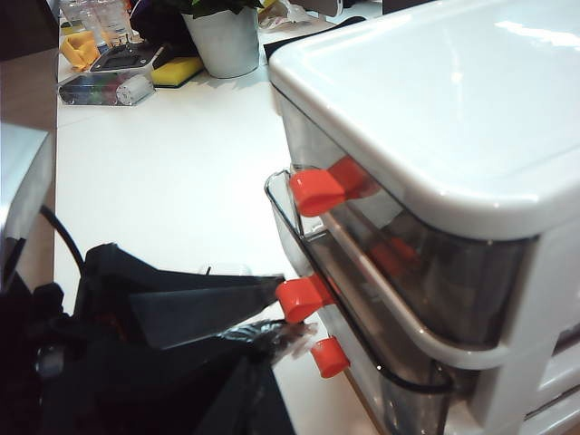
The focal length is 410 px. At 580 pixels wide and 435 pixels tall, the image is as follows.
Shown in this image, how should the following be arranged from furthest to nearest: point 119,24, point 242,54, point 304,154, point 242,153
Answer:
point 119,24
point 242,54
point 242,153
point 304,154

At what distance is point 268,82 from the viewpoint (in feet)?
2.56

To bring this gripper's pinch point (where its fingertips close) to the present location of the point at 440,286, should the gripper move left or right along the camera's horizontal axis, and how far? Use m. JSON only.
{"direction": "right", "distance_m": 0.047}

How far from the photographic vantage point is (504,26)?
0.15 m

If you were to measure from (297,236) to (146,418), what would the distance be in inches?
3.56

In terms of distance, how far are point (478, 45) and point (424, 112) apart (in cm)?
5.1

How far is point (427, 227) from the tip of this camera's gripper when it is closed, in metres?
0.05

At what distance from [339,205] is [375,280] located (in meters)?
0.03

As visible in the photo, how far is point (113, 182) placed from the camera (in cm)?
58.9

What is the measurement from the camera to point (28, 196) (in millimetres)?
134

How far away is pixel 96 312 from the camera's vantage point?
0.18m

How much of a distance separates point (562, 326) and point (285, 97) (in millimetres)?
118

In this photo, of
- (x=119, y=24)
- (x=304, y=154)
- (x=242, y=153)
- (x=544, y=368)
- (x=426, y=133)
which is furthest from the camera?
(x=119, y=24)

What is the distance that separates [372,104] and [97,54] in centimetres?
105.0

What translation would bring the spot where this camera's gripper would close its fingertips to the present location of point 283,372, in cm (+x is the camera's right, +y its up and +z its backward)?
(-0.1, -8.7, -23.4)

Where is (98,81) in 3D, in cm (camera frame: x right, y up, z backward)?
(-39.2, 26.9, -82.4)

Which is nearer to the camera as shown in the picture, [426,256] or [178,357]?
[426,256]

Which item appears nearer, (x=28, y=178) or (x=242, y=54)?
(x=28, y=178)

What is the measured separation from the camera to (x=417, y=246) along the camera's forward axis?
0.11 m

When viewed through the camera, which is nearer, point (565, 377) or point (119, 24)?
point (565, 377)

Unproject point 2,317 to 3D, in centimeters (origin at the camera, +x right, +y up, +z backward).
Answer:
(-11.2, -3.9, -15.8)

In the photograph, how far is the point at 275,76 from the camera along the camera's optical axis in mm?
162

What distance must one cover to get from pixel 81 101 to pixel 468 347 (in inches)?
35.71

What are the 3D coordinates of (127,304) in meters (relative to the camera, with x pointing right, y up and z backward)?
(-0.074, -0.039, -0.182)

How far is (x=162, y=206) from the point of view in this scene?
52.8cm

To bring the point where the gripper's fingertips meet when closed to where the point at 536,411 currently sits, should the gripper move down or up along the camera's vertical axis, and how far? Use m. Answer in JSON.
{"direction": "down", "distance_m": 0.044}

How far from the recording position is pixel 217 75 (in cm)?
82.9
